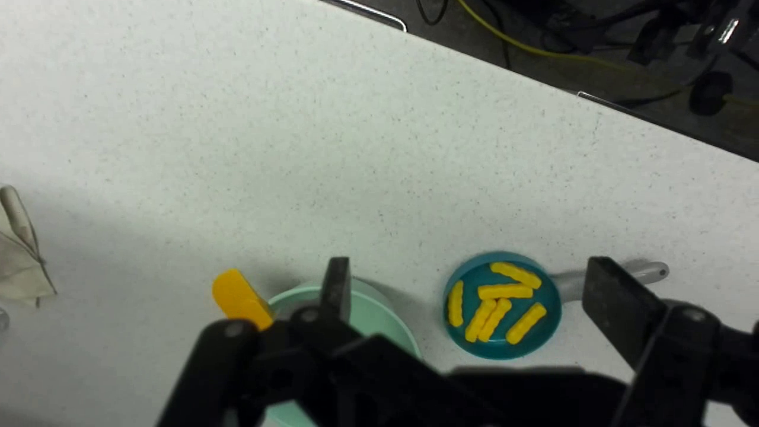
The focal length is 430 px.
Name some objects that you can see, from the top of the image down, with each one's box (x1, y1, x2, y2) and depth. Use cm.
1. beige cloth glove: [0, 186, 56, 306], 49.1 cm
2. teal toy frying pan: [443, 252, 669, 359], 42.2 cm
3. yellow toy french fry: [490, 262, 541, 289], 42.5 cm
4. yellow-handled utensil: [212, 269, 275, 331], 36.2 cm
5. mint green bowl: [267, 279, 422, 427], 44.8 cm
6. yellow toy french fry: [448, 281, 464, 327], 44.0 cm
7. yellow toy french fry: [478, 284, 534, 299], 43.3 cm
8. yellow toy french fry: [477, 298, 512, 342], 43.8 cm
9. yellow toy french fry: [465, 299, 496, 342], 44.0 cm
10. yellow toy french fry: [506, 302, 547, 345], 44.9 cm

